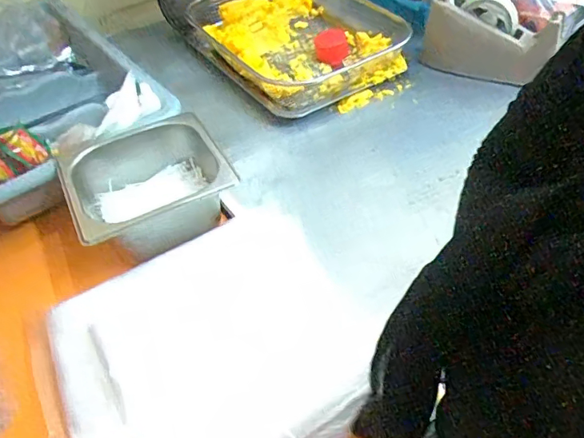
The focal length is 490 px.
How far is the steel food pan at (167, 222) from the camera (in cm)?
57.4
